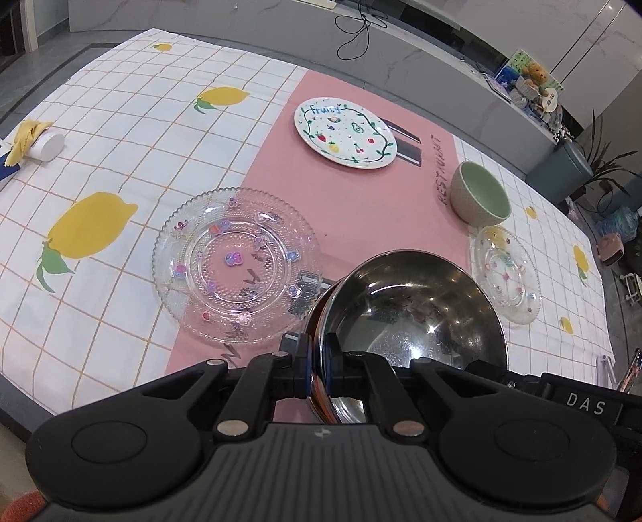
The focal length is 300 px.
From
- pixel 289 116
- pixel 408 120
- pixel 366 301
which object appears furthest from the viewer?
pixel 408 120

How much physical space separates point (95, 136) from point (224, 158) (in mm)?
181

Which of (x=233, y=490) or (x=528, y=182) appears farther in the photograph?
(x=528, y=182)

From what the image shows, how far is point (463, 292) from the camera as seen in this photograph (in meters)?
0.185

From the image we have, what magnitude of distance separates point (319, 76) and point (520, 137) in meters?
1.427

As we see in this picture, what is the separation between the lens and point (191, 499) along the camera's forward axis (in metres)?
0.037

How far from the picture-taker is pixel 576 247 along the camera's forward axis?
0.513 m

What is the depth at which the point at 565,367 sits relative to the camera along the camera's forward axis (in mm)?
343

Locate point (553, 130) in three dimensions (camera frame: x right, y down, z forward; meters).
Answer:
(1.379, -0.828, 1.232)

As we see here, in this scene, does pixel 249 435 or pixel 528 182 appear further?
pixel 528 182

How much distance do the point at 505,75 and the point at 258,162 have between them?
1685mm

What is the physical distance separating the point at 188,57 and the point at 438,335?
0.540 metres

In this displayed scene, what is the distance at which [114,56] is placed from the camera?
0.337 meters

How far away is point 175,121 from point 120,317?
24.6cm

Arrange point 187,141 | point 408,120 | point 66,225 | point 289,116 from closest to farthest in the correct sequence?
point 66,225 → point 187,141 → point 289,116 → point 408,120

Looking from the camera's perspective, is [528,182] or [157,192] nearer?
[157,192]

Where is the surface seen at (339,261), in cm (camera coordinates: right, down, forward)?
(1.8, -0.8, 29.1)

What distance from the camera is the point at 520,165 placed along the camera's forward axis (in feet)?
4.591

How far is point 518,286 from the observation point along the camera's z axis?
36.7cm

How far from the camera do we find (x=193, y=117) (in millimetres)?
318

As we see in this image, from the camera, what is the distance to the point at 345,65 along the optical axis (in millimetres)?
1197

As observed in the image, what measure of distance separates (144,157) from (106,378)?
0.231m

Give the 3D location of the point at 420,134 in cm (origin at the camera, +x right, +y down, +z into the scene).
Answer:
(16.7, -22.7, 44.7)
